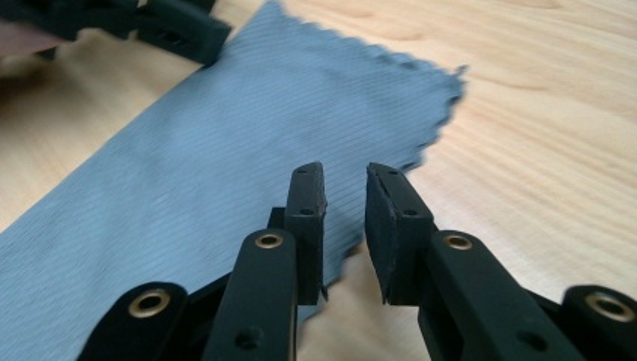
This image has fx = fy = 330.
From this vantage point, how far off is the spot at (x=199, y=331)?
6.2 centimetres
which of the spot at (x=454, y=109) and the spot at (x=132, y=280) does the camera see from farther away
the spot at (x=454, y=109)
Is distance camera to the spot at (x=618, y=36) smaller than 8 centimetres?
no
Which of the spot at (x=56, y=187) or the spot at (x=224, y=250) is the shorter distance from the camera?
the spot at (x=224, y=250)
How far does the spot at (x=71, y=167) lie from the point of view of this shot?
15.1 centimetres
How far do you reckon the spot at (x=71, y=167) is from the spot at (x=132, y=280)?
7.0 centimetres
